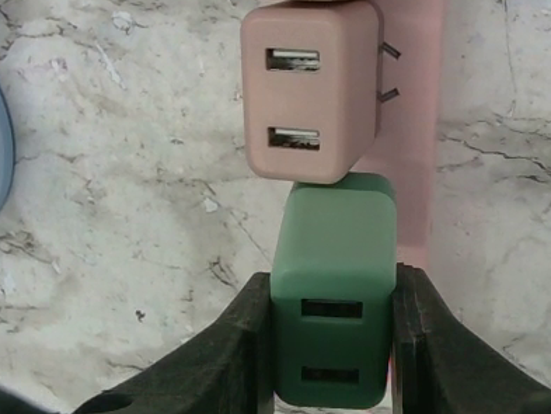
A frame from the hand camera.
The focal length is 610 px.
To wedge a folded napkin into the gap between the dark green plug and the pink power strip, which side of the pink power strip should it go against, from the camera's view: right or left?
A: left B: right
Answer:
A
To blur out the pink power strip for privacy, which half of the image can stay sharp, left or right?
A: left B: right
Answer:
A
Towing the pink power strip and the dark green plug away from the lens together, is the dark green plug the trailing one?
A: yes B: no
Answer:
A
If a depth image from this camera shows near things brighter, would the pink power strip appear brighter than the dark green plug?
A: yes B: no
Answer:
B
